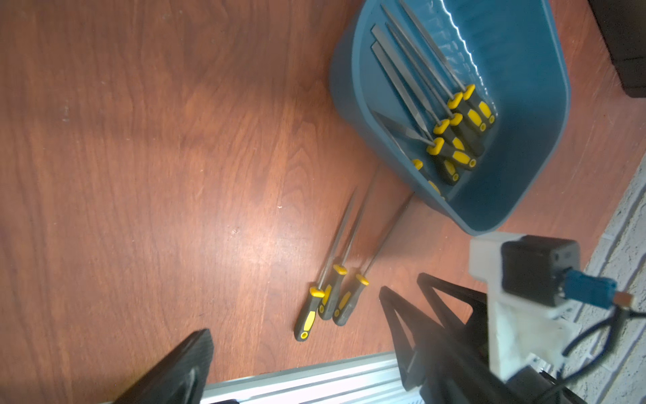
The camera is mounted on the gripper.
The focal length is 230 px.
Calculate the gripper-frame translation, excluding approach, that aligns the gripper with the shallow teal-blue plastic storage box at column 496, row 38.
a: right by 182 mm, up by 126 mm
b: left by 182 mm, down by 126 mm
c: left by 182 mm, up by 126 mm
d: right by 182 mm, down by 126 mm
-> a
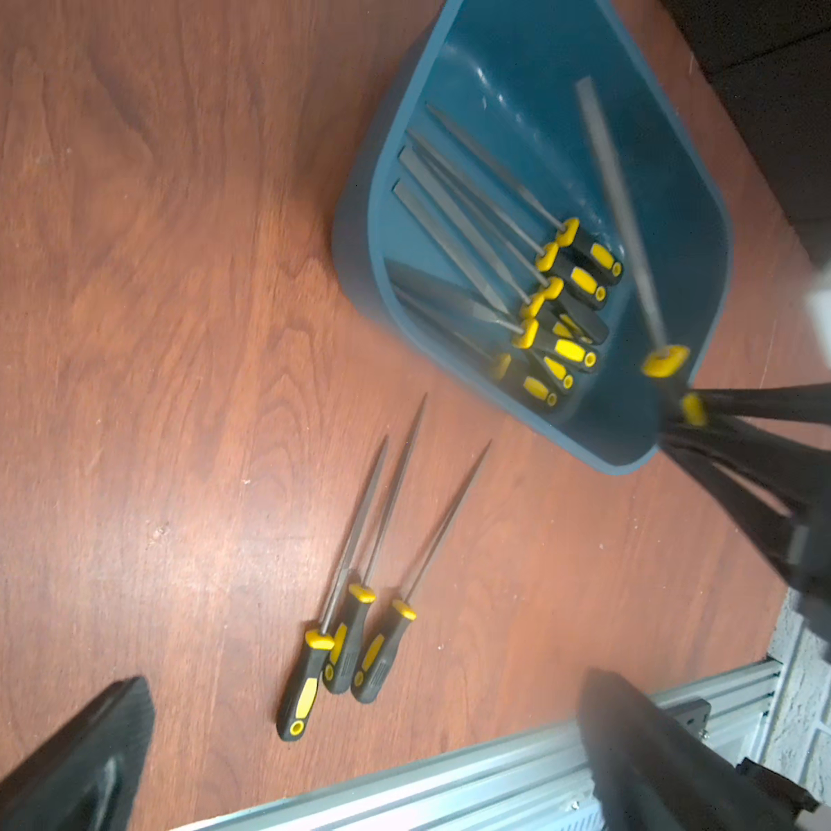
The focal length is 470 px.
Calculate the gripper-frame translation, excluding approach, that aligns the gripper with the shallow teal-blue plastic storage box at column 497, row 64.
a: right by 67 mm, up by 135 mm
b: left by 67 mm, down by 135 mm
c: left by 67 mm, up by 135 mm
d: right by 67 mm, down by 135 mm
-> a
